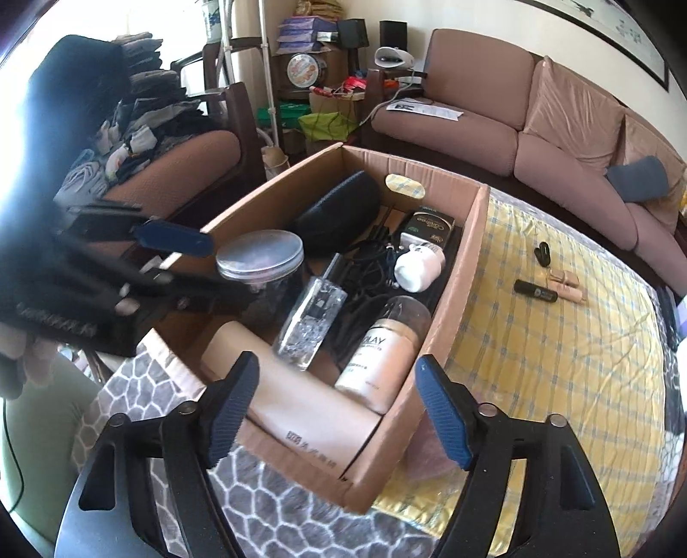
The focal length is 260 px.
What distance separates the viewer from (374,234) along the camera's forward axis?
0.332 metres

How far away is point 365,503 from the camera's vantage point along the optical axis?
0.093m

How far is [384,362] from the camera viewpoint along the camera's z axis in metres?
0.186

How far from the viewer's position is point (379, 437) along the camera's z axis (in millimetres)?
127

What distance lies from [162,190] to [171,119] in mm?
256

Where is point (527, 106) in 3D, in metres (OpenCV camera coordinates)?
(0.978, -0.918, 0.850)

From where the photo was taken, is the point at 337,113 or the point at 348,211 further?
the point at 337,113

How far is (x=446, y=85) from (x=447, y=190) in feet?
4.221

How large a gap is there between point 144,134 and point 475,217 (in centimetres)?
82.0

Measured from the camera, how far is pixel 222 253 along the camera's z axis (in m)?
0.230

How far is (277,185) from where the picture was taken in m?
0.280

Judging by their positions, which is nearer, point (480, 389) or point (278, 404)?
point (278, 404)

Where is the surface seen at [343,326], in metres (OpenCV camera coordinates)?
(0.005, 0.036, 0.225)

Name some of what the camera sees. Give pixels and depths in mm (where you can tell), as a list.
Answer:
- black tube (537, 290): 268 mm
- clear glass spray bottle (311, 319)
- cardboard box (468, 240): 211 mm
- beige Olay bottle (380, 343): 197 mm
- pink pouch (430, 455): 163 mm
- lidded plastic jar (259, 265): 213 mm

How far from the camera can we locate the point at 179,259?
20.3 cm

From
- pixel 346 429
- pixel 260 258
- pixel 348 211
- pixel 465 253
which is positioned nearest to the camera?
pixel 346 429

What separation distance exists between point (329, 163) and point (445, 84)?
1303mm

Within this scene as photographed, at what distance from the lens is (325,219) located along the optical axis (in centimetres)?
28.1
